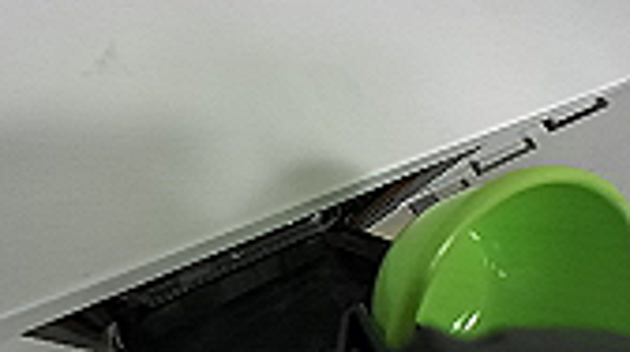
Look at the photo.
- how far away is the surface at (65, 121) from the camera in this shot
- approx. 17 centimeters
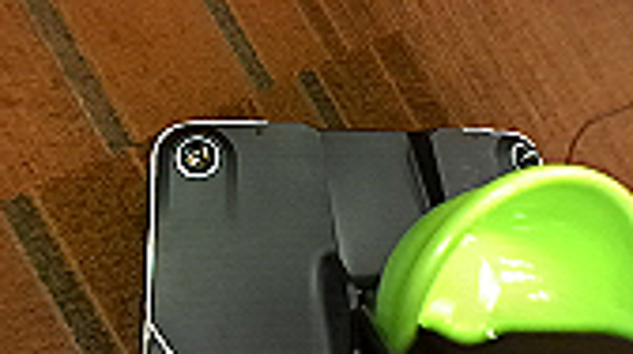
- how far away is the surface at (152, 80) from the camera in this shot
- approx. 70 centimeters
